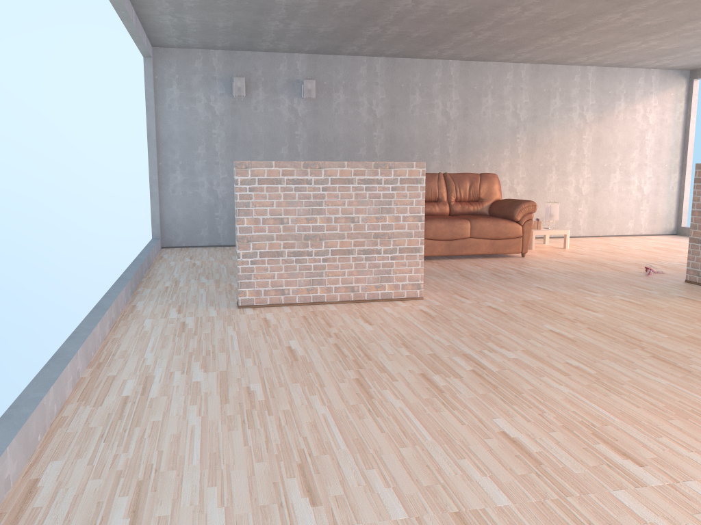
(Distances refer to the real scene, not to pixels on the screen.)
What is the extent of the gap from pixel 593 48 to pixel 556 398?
6.12 m

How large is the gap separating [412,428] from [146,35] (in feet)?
19.4

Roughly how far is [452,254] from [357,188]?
2.59m

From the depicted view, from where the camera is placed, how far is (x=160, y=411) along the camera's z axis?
253cm

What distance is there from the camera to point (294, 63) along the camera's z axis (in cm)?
778

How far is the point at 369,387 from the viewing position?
281 cm

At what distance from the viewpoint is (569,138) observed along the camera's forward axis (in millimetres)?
8791

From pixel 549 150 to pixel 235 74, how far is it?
14.8ft

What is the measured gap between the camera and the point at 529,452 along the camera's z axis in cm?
216

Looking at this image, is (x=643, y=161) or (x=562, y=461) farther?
(x=643, y=161)

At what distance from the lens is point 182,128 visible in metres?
7.59

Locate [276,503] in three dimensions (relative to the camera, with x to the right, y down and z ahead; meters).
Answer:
(-0.22, 0.73, 1.83)

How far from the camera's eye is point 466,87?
833cm

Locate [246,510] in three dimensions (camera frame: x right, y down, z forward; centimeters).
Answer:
(-31, 73, 180)

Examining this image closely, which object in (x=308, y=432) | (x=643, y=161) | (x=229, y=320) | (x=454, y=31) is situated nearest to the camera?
(x=308, y=432)

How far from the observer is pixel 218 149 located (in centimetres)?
773

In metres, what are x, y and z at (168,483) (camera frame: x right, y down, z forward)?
(-0.59, 0.71, 1.95)

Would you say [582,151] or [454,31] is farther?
[582,151]

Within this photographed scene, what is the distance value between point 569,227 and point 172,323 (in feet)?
22.2

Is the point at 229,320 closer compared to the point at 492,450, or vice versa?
the point at 492,450

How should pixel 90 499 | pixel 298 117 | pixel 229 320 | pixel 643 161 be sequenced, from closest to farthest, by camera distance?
pixel 90 499
pixel 229 320
pixel 298 117
pixel 643 161

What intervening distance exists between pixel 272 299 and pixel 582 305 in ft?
7.54

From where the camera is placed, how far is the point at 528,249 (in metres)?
7.66
